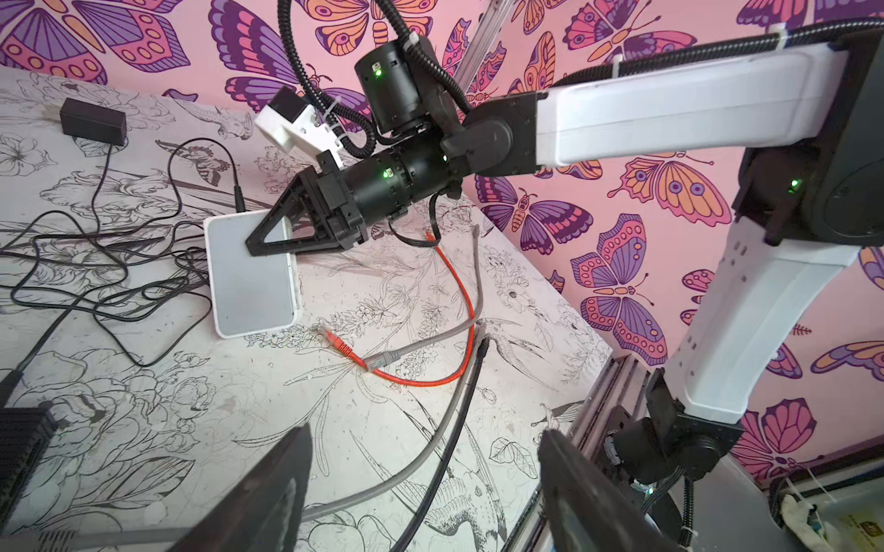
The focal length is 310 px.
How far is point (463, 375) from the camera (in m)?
0.401
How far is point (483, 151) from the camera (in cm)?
25.6
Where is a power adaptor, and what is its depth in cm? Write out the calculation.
Pixel: (90, 121)
Opposite edges: (89, 139), (97, 105)
Apparent size = sqrt((97 - 89)^2 + (139 - 105)^2) = 35 px
Actual size: about 3.9 cm
Distance from the camera = focal length * actual size / apparent size = 310 * 3.9 / 35 = 34.5 cm
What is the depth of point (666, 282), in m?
0.617
